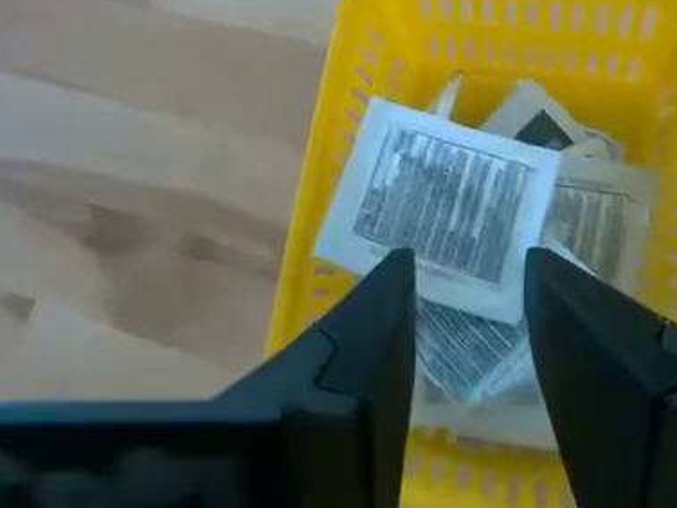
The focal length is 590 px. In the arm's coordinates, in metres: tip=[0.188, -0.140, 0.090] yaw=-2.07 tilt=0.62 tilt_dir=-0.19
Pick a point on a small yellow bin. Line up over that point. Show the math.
Small yellow bin: at (620, 33)
Going straight down, the gripper lands at: (505, 290)
Offset right in the picture ≈ 0.036 m
Offset up in the picture ≈ 0.081 m
Picture right, in the arm's axes = (cos(yaw), sin(yaw)) = (cos(-2.07), sin(-2.07)) = (-0.479, -0.878)
Picture up, in the arm's axes = (-sin(yaw), cos(yaw)) = (0.878, -0.479)
Move = offset right × picture right + offset up × picture up = 0.036 × (-0.479, -0.878) + 0.081 × (0.878, -0.479) = (0.054, -0.070) m
New position = tip + move = (0.188, -0.140) + (0.054, -0.070) = (0.242, -0.210) m
Length of the move = √(0.054² + (-0.070)²) = 0.088 m
Already lined up (within 0.02 m)? 0.088 ≥ 0.02, so no
